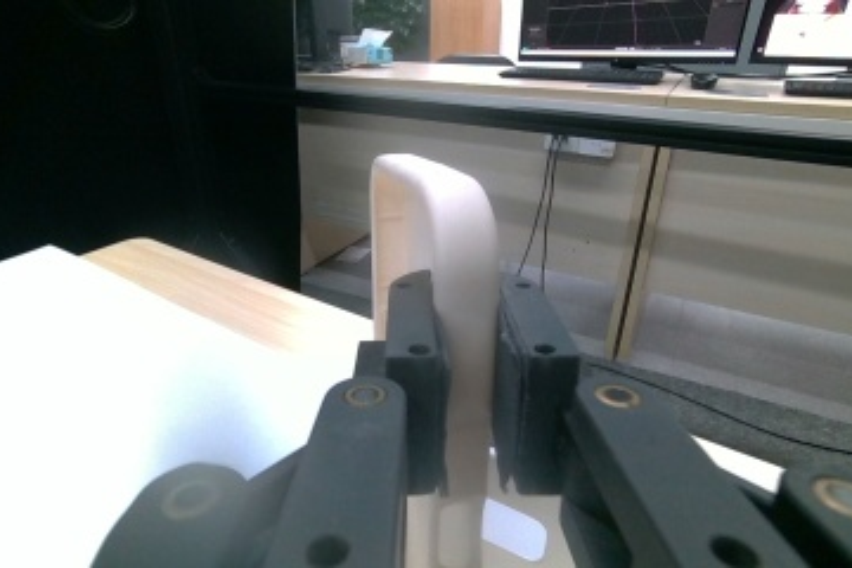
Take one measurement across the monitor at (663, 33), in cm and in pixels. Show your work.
True size ~ 58.5 cm
Opposite edges: (521, 33), (741, 33)
Apparent size = 741 - 521 = 220 px
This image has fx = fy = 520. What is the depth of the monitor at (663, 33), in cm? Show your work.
Depth = focal length * true size / apparent size = 520 * 58.5 / 220 = 138.3 cm
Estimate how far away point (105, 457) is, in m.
0.299
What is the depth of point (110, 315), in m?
0.442
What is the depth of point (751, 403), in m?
1.339
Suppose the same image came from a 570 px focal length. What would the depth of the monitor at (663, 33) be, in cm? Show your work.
Depth = focal length * true size / apparent size = 570 * 58.5 / 220 = 151.6 cm
